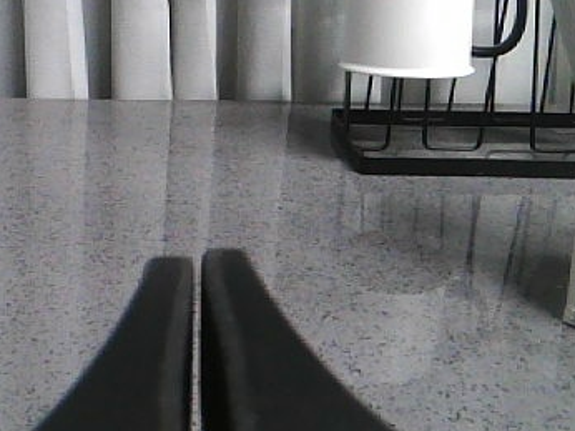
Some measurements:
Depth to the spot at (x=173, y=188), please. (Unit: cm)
Somewhere near 56 cm.
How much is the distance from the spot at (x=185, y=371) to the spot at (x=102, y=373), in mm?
Looks like 10 mm.
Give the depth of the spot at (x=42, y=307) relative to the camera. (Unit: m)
0.40 m or so.
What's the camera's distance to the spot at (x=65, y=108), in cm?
It's 73 cm away.
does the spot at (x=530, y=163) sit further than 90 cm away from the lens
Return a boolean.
False
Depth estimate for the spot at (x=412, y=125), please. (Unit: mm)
698 mm.
